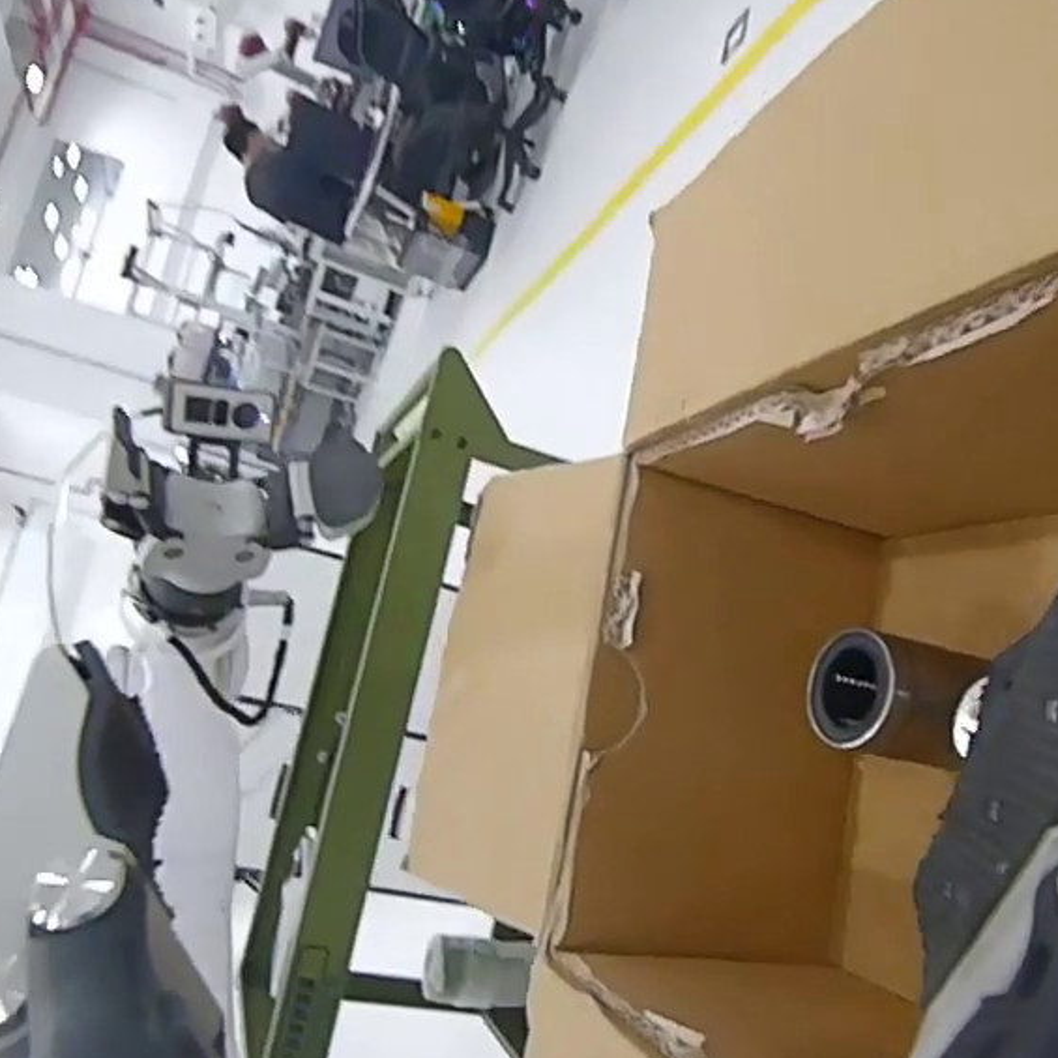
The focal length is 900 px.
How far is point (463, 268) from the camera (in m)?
4.54
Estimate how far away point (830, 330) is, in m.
0.29
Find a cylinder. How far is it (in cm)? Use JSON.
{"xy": [879, 691], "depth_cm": 35.3}
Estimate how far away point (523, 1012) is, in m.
1.10
